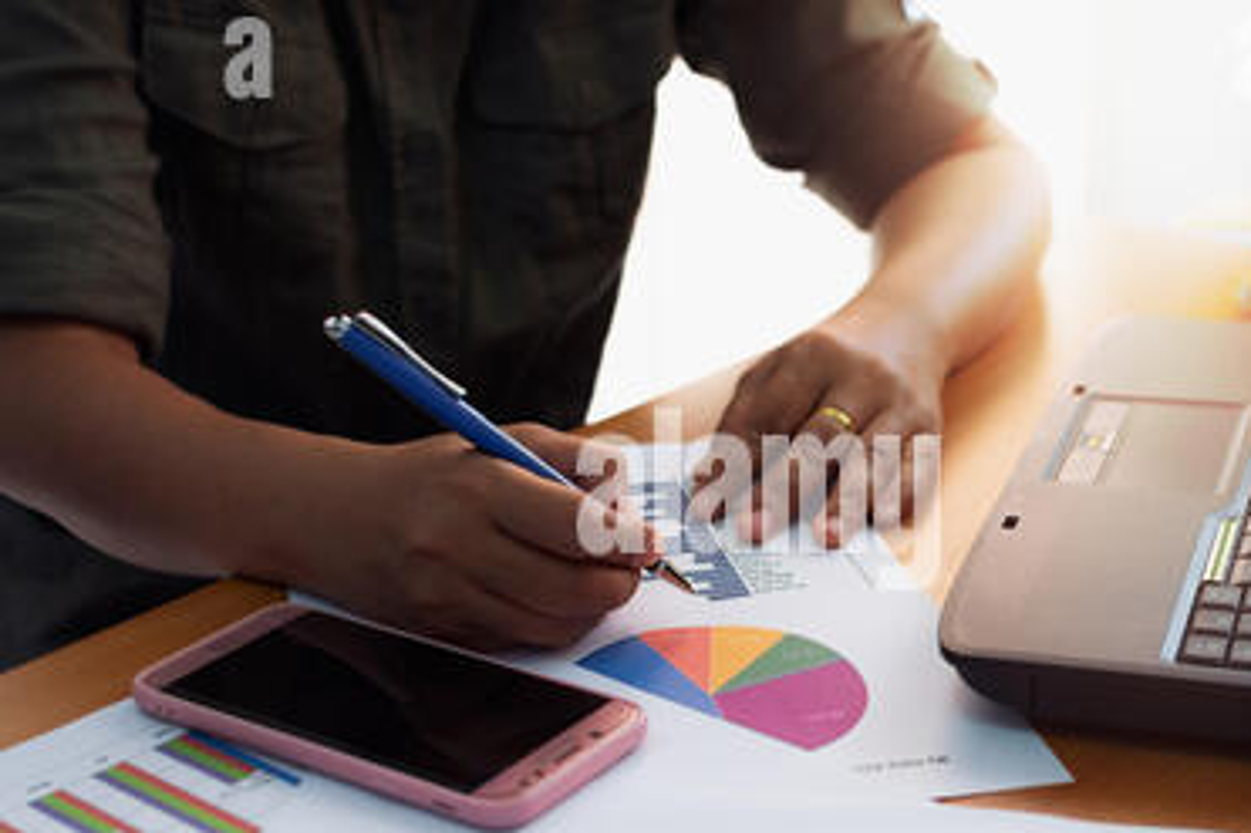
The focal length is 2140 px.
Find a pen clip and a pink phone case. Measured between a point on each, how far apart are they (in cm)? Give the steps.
Pen clip: at (396, 349), depth ≈ 61.6 cm
Pink phone case: at (382, 780), depth ≈ 56.8 cm
Gap across the image ≈ 11.9 cm
Depth gap = 61.6 - 56.8 = 4.8 cm
Straight-line distance = √(gap across the image² + depth gap²) = √(11.9² + 4.8²) = 12.8 cm
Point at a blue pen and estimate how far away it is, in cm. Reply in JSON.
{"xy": [446, 403], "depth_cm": 63.4}
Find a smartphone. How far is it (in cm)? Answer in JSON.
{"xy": [396, 713], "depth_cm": 59.6}
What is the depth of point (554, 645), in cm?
64.6
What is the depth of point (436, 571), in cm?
63.9
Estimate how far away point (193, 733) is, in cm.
60.2
